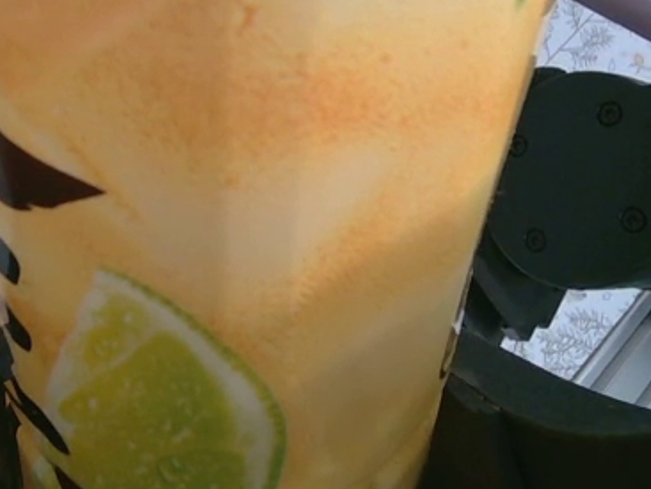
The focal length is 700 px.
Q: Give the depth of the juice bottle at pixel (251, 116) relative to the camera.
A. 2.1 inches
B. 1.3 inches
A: A
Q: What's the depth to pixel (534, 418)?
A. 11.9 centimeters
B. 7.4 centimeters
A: B
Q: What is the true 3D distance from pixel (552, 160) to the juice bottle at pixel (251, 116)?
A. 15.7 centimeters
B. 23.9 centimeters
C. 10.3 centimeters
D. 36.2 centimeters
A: A
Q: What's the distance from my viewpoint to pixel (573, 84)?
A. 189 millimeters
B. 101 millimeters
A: A
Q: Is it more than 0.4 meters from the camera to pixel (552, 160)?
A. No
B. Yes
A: A
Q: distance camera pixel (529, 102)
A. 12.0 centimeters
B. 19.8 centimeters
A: B
